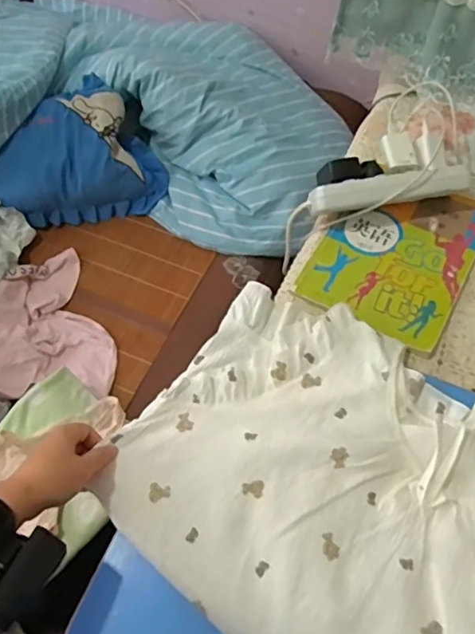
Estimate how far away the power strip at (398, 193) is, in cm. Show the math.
Edges: (308, 202), (469, 175)
Real size ≈ 21.4 cm
Size in pixels = √((469 - 308)² + (202 - 175)²) = 163 px
Focal length ≈ 550 px
Depth = focal length × real size / size in pixels = 550 × 21.4 / 163 = 72.2 cm
